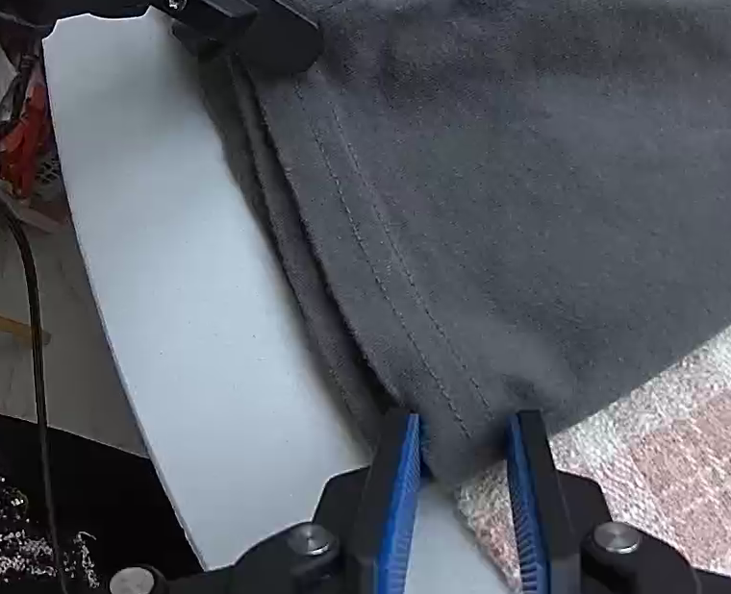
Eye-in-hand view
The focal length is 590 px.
Ranking the spot at pixel (326, 243) and the spot at pixel (190, 103) by distance from the camera, which comes out farther? Return JSON.

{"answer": "spot at pixel (190, 103)"}

Tell me the distance from the camera to the spot at pixel (486, 359). [mm] Return JSON.

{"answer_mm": 137}

What is the distance between the camera and the spot at pixel (564, 106)? [mm] Return JSON.

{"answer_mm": 146}

Of the two, the spot at pixel (281, 108) and the spot at pixel (493, 336), which is closest to the camera? Return JSON.

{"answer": "spot at pixel (493, 336)"}

How far off is the spot at pixel (683, 282) from whoever took this picture? [mm] Return JSON.

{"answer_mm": 134}

Measure how far the spot at pixel (281, 108) and the spot at pixel (683, 282) are from each other. [mm] Return JSON.

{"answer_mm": 121}

